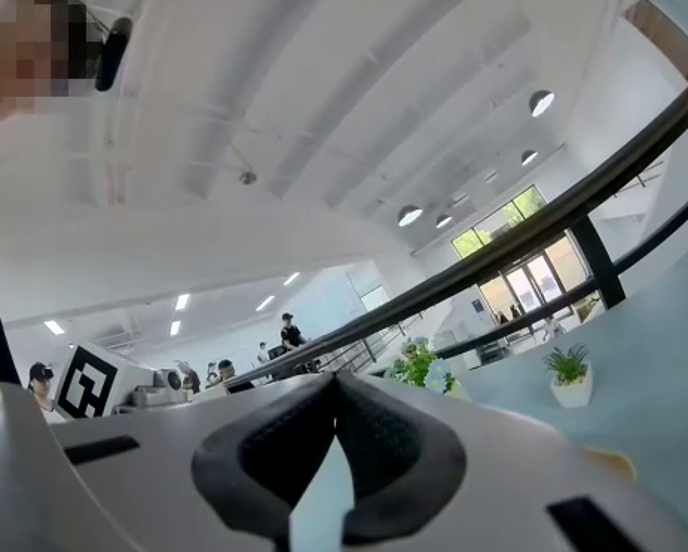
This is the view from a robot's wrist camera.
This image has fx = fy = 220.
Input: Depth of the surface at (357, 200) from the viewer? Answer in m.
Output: 4.736
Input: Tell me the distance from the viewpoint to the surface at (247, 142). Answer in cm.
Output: 254.8
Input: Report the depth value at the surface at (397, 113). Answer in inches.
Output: 125.6
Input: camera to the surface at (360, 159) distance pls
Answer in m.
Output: 3.809
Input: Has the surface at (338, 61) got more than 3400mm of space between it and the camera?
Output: no
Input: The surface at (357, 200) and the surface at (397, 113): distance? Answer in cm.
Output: 196.8
